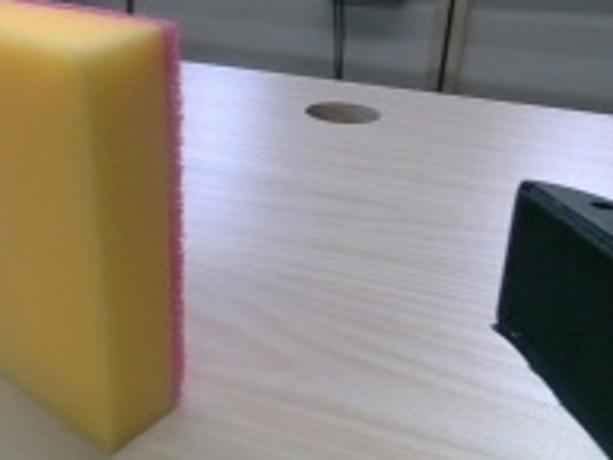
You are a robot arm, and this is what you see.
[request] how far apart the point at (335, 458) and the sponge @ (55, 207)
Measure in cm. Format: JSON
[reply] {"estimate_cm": 10.0}
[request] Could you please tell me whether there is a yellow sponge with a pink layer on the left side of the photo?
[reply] Yes, there is.
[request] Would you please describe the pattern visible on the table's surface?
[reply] The table has a pale, streaky wood-grain pattern.
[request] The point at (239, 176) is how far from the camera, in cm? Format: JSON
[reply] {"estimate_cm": 36.0}
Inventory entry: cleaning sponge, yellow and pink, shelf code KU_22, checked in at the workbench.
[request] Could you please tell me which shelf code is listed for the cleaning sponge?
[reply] The shelf code listed for the cleaning sponge is KU_22.
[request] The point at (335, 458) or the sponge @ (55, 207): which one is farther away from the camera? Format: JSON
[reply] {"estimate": "point at (335, 458)"}
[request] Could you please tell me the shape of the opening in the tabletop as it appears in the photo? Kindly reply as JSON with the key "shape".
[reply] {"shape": "oval"}
